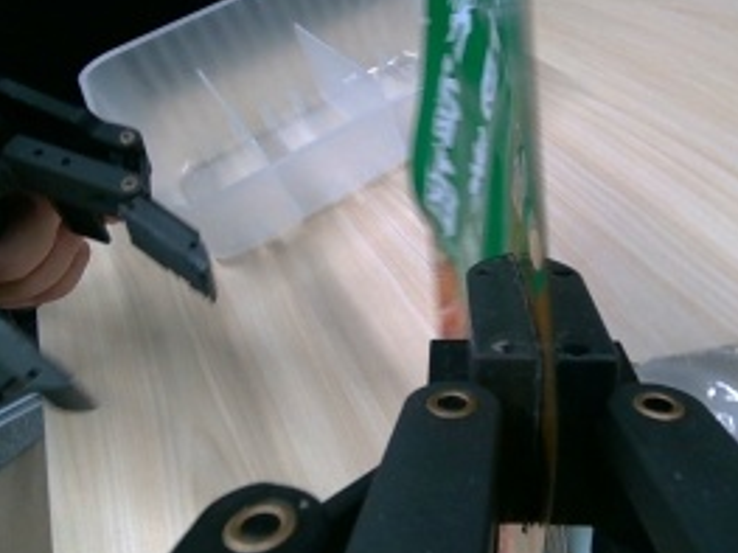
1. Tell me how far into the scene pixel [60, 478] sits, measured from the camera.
30.9 cm
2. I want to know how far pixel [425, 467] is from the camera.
6.0 cm
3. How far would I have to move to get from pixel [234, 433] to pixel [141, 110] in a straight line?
24.1 cm
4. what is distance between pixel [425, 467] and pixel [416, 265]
27.3 cm
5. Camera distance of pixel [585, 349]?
7.3 cm
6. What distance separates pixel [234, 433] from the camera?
29.4 cm
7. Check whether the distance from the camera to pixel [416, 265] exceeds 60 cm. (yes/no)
No
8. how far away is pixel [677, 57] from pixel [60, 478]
43.8 cm
